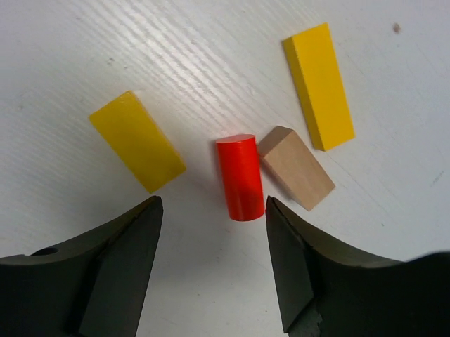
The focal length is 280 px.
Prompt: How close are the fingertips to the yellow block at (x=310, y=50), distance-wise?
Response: approx 10.7 cm

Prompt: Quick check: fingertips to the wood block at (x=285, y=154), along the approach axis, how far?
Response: Around 3.0 cm to go.

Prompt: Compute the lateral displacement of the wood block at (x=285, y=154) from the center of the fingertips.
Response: Maybe 4.1 cm to the right.

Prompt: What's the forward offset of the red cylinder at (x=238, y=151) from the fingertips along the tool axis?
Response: 2.7 cm from the fingertips.

